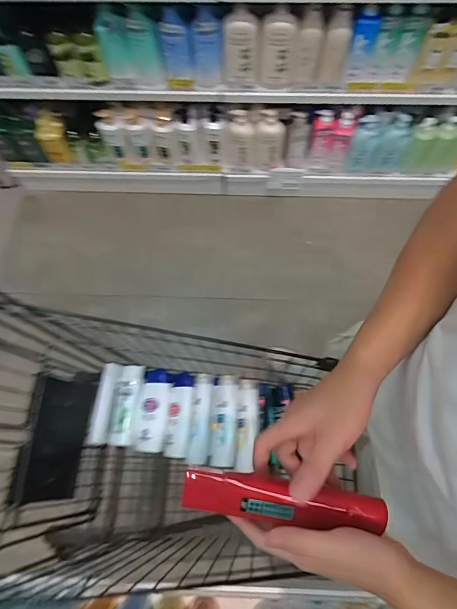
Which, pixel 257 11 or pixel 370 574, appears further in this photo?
pixel 257 11

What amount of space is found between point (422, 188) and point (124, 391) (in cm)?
147.3

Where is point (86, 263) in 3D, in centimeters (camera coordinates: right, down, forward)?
(-58.5, -17.0, 155.3)

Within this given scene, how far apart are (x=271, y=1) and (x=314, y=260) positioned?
91.6 cm

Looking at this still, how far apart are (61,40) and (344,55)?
0.884 metres

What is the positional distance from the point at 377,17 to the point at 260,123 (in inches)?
18.55

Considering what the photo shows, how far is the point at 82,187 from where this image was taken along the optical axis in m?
1.705

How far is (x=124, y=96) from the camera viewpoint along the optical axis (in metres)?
1.332

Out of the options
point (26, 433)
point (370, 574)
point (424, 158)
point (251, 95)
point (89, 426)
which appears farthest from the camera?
point (424, 158)

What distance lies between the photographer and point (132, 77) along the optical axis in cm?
126.3

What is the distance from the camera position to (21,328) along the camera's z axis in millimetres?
695

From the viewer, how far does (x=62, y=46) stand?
1.180 meters

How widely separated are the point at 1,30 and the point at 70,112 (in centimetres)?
30.5

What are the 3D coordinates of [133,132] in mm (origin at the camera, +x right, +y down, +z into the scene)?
(-367, -660, 1444)

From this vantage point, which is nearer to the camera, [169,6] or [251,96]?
[169,6]

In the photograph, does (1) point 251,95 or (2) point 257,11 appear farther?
(1) point 251,95

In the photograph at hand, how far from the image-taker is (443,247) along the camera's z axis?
13.20 inches

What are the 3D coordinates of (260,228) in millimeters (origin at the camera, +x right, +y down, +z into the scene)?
(137, -326, 1611)

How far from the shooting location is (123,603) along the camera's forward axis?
0.925 metres

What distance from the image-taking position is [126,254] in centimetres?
159.2

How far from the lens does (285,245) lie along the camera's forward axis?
1.629m

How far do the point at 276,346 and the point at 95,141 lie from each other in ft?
3.533

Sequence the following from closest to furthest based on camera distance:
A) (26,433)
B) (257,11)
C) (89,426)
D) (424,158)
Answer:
(26,433)
(89,426)
(257,11)
(424,158)
